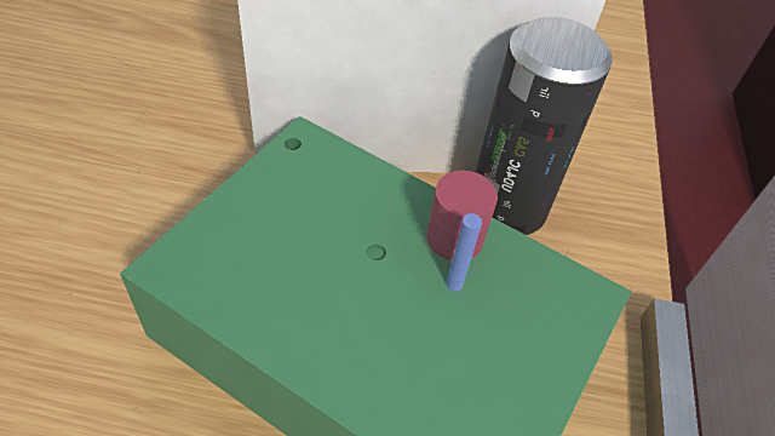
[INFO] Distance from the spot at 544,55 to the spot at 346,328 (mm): 166 mm
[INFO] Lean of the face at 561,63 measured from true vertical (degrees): 89°
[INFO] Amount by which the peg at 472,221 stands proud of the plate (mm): 50 mm
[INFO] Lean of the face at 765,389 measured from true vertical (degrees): 0°
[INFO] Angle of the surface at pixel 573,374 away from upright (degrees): 90°
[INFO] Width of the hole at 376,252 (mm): 10 mm
